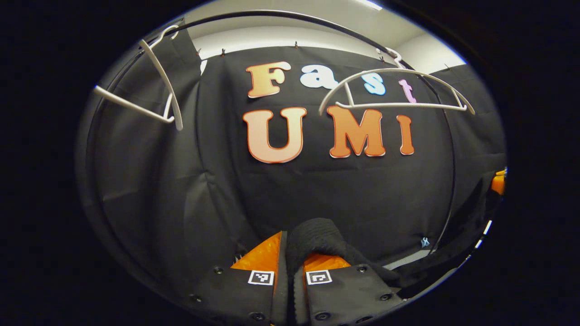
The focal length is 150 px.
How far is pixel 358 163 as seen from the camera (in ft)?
2.565

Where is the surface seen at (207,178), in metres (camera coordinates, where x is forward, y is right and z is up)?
(0.723, -0.465, -0.087)

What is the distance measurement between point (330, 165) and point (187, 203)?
798 mm

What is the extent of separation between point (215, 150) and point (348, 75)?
3.362 ft

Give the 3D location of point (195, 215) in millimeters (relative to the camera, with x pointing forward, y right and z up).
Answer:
(595, -489, -299)

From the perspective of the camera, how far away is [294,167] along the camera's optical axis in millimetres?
787

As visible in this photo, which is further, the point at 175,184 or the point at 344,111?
the point at 344,111

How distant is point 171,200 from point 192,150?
328 mm

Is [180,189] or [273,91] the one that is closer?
[180,189]

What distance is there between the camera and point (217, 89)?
2.435 ft

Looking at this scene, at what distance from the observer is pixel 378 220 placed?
794 mm

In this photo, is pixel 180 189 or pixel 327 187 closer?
pixel 180 189

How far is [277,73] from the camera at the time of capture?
746mm

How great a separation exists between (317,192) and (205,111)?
0.862 metres

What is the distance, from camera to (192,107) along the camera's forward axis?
65.9 centimetres

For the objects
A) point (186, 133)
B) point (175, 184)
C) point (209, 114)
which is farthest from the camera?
point (209, 114)

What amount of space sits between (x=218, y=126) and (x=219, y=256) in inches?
35.67

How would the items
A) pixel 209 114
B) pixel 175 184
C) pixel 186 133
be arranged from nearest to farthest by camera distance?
1. pixel 175 184
2. pixel 186 133
3. pixel 209 114

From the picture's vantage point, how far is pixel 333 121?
30.11 inches

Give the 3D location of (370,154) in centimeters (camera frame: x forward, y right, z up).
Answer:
(78.2, 49.1, 6.9)

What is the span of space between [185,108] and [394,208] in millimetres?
1528

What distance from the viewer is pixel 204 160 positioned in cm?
71.9

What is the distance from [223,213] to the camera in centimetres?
75.6
